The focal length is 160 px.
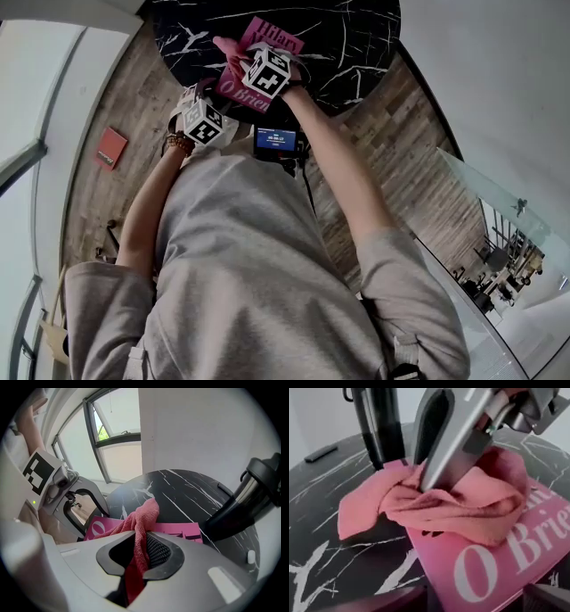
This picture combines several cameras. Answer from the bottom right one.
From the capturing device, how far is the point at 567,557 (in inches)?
4.17

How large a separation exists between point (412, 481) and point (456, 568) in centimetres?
7.9

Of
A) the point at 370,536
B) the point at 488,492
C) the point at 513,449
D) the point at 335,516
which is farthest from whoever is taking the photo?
the point at 513,449

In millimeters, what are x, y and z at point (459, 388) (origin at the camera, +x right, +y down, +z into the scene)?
(17, -82, 102)

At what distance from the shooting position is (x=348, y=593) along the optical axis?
128 mm

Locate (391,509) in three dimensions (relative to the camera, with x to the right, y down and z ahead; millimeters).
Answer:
(-32, 7, 134)

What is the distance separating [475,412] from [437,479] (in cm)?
5.8

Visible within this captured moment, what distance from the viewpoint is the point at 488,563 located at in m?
0.102

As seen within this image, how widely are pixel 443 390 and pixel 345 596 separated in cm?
19.6

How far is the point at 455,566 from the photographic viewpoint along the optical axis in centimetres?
10.5

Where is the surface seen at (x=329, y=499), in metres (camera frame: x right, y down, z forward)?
(-0.168, -0.002, 0.261)

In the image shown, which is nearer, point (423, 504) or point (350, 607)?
point (350, 607)

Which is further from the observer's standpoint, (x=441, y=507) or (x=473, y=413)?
(x=441, y=507)

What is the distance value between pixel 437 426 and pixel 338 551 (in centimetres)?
16.9

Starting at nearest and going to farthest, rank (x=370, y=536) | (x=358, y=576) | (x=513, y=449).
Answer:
1. (x=358, y=576)
2. (x=370, y=536)
3. (x=513, y=449)

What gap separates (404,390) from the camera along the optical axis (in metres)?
0.758

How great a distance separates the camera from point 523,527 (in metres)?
0.117

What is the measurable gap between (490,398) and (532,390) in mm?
28

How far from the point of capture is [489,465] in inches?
6.08

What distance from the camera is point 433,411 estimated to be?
0.474 feet

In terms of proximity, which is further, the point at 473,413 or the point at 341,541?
the point at 341,541

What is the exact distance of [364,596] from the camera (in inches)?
4.87

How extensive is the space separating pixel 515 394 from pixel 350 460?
0.397 metres
